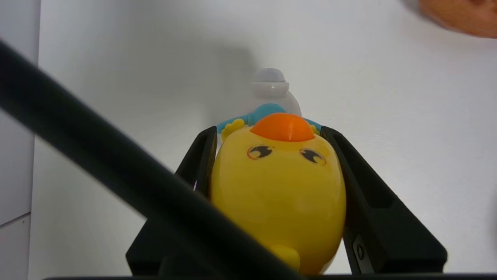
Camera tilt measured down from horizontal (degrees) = 80°
